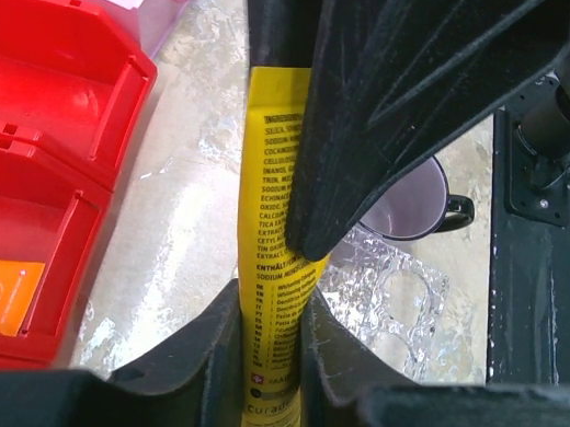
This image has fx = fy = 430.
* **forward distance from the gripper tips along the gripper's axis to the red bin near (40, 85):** 0.24 m
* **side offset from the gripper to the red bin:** 0.21 m left
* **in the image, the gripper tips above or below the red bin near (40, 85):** below
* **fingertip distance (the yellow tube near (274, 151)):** 0.07 m
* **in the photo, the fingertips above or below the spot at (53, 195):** below
